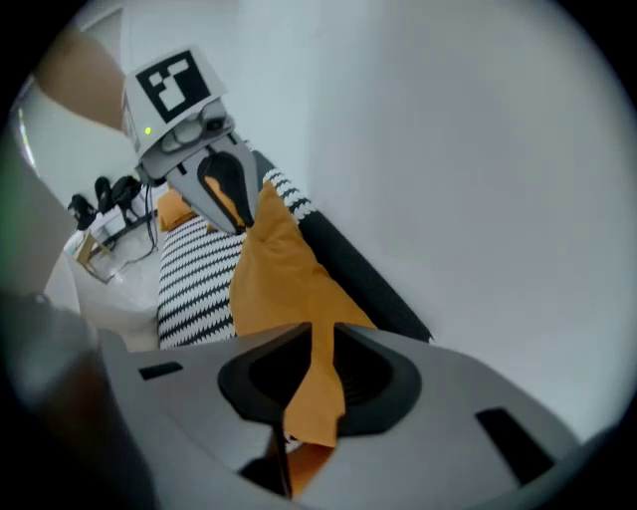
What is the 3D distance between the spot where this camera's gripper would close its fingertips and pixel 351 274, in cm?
17.5

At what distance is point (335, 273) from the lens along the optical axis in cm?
28.2

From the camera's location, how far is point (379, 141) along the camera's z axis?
0.546 ft

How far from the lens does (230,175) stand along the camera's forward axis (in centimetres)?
15.4

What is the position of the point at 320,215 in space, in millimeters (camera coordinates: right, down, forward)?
(-5, -89, 351)

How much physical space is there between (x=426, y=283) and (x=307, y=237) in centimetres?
24.3

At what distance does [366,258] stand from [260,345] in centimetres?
24.6

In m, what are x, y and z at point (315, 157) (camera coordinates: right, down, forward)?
(-0.018, -0.213, 0.304)

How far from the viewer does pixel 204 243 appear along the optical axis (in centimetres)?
61.4

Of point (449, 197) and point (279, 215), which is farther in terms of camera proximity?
point (279, 215)

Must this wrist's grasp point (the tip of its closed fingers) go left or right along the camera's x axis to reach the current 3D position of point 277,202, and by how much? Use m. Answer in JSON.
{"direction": "left", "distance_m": 0.083}

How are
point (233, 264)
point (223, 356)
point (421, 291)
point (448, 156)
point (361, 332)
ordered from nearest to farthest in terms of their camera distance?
point (223, 356), point (361, 332), point (448, 156), point (421, 291), point (233, 264)

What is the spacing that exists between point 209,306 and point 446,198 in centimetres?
66.3

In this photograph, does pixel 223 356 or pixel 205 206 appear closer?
pixel 223 356

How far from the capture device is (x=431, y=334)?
0.646 ft

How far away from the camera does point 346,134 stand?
206 mm

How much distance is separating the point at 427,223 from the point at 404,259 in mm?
66

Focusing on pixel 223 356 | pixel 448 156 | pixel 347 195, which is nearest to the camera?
pixel 223 356

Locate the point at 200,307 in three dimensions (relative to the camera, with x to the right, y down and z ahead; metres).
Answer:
(-0.436, 0.194, 0.433)

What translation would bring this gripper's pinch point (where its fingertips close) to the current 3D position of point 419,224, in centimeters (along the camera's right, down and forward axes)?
(12.8, -8.9, 6.2)

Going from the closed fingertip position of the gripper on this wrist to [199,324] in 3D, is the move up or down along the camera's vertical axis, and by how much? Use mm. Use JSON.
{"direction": "down", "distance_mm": 188}

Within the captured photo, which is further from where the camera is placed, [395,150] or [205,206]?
[395,150]

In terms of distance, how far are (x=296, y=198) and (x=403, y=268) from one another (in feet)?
1.037

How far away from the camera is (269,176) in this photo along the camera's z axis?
489 millimetres

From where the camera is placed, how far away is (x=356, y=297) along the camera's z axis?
254 millimetres

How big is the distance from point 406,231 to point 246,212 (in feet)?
0.678

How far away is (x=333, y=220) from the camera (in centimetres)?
33.0
